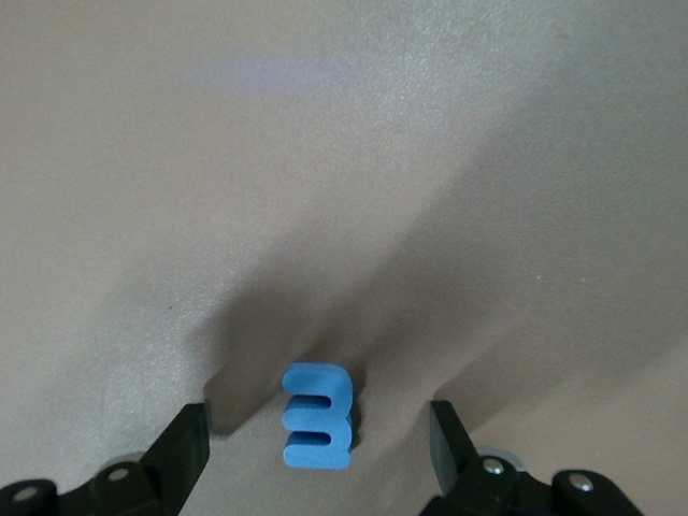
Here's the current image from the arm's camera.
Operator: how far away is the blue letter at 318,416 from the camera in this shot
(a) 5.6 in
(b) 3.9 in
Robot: a
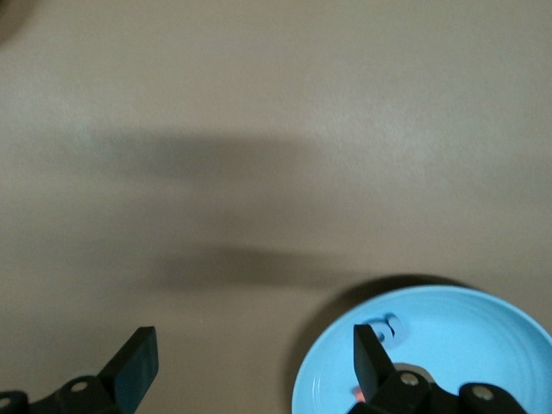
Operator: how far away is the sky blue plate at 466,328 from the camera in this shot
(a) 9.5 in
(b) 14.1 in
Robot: a
